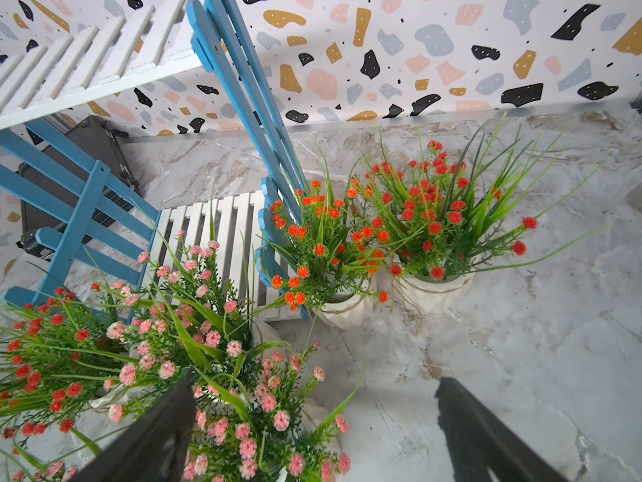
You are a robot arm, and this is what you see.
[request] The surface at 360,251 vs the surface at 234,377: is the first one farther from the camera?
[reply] Yes
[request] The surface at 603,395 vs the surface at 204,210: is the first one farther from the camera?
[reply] No
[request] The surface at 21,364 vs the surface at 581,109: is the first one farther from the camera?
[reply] No
